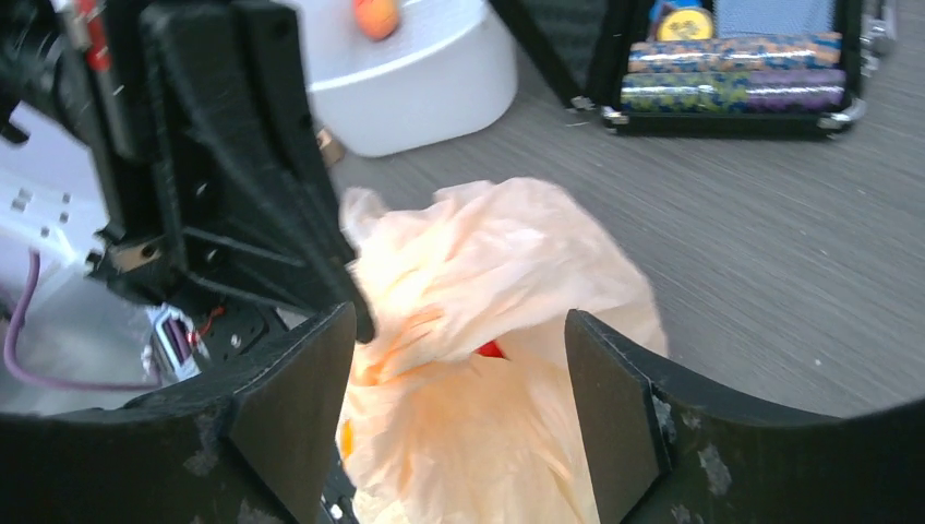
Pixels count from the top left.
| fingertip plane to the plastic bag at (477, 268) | 3 cm |
